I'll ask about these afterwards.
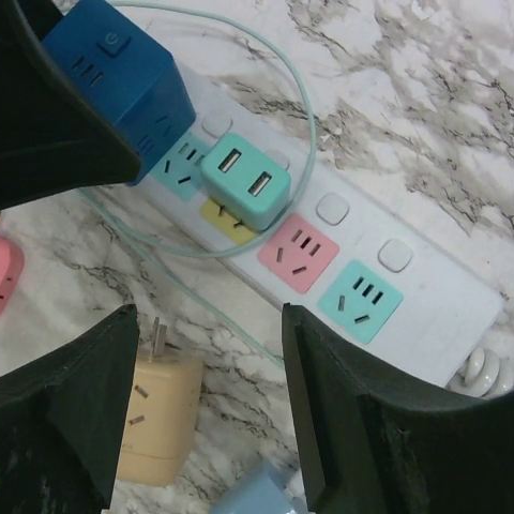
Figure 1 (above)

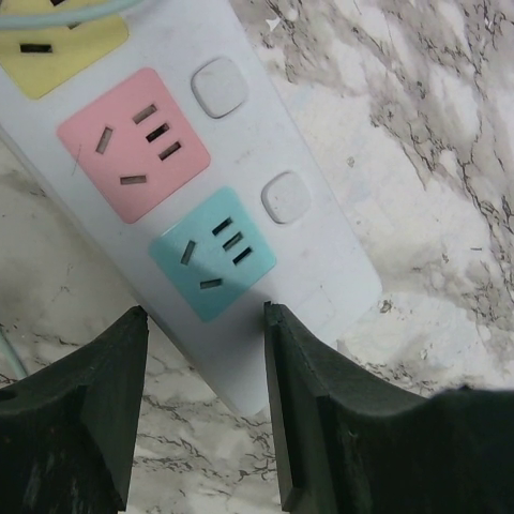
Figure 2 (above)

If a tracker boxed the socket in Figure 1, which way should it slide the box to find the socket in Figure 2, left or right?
Left

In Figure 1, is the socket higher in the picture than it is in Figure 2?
No

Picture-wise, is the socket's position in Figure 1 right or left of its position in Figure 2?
Right

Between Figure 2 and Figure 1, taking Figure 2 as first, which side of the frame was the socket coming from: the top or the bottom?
The top

